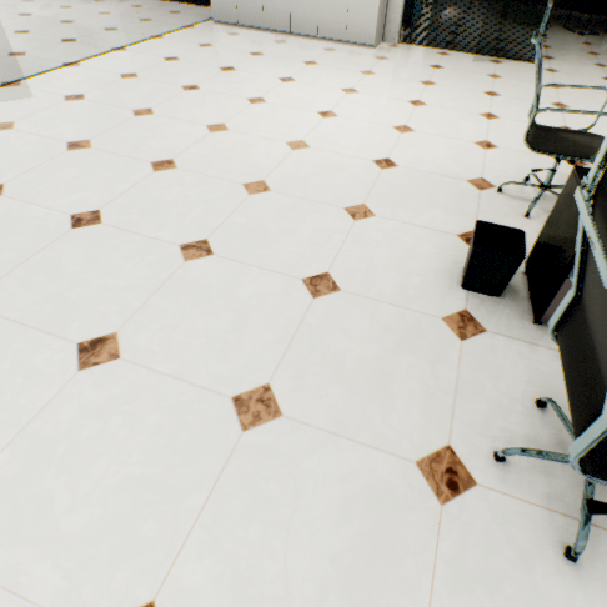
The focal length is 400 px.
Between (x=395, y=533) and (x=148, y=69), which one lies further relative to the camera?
(x=148, y=69)

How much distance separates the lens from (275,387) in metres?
1.69

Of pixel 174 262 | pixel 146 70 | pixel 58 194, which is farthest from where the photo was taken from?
pixel 146 70

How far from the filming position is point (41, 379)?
1.73m

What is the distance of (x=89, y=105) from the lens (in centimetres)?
370

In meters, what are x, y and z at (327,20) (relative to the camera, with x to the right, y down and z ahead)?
(0.36, -4.06, 5.45)

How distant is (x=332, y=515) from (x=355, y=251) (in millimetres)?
1391

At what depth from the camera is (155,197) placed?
2.66 meters

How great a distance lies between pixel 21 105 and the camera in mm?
3653

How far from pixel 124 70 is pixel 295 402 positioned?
4500 mm

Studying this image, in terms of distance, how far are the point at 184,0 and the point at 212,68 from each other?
13.6 feet

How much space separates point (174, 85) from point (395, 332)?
12.3ft

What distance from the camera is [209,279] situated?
214cm

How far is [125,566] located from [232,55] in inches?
213

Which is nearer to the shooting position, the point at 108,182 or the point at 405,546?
the point at 405,546

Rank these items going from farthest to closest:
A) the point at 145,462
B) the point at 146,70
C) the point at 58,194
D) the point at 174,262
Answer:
the point at 146,70 > the point at 58,194 > the point at 174,262 > the point at 145,462

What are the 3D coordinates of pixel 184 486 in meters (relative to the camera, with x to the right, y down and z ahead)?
(-0.40, 0.61, 1.44)

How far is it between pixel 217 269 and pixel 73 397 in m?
0.88

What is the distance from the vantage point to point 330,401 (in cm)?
165

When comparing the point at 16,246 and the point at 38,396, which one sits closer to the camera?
the point at 38,396

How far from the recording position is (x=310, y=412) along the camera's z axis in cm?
162

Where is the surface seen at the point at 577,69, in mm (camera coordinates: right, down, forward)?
(3916, -3348, 5179)

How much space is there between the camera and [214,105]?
3799mm
